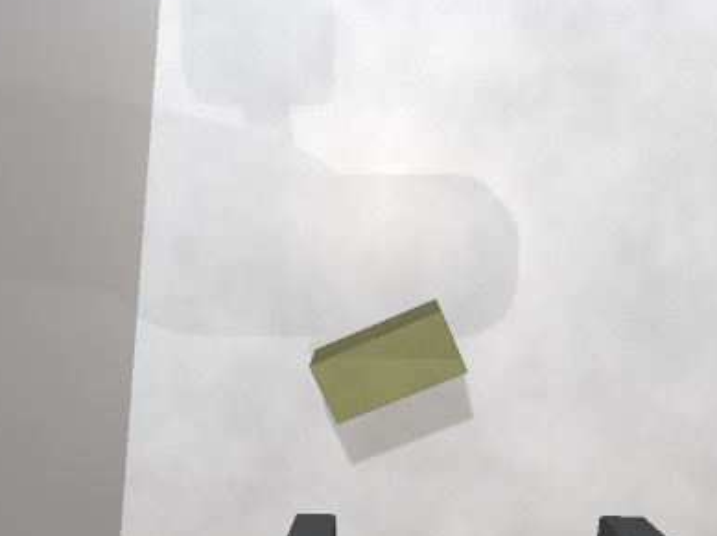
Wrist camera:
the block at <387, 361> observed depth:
21.3cm
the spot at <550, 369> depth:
23.5cm
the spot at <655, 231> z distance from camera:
22.3cm
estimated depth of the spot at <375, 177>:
22.2cm
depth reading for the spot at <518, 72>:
21.4cm
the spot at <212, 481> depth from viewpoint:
25.0cm
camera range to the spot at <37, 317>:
23.9cm
